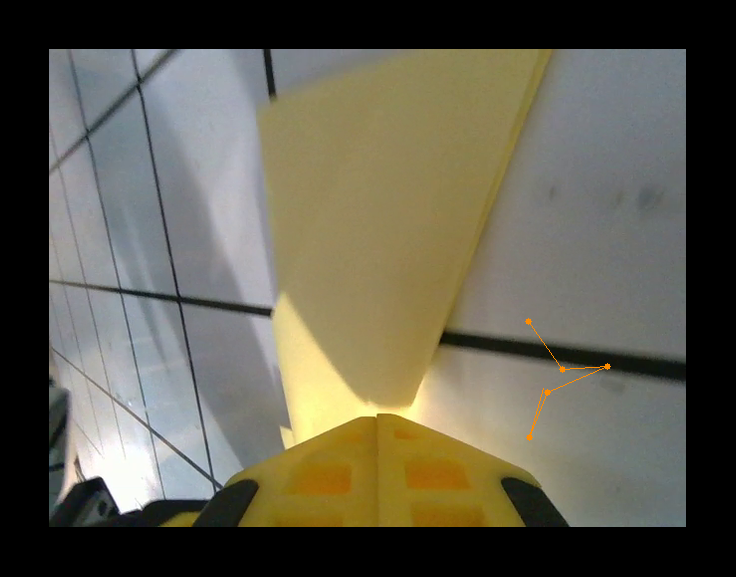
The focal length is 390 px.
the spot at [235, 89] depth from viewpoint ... 12.6 cm.
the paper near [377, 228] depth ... 8.2 cm.
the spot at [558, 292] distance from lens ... 7.0 cm.
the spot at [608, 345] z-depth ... 6.6 cm.
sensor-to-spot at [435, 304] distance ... 7.8 cm.
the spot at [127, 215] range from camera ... 22.2 cm.
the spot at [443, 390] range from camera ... 9.2 cm.
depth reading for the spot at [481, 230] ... 7.6 cm.
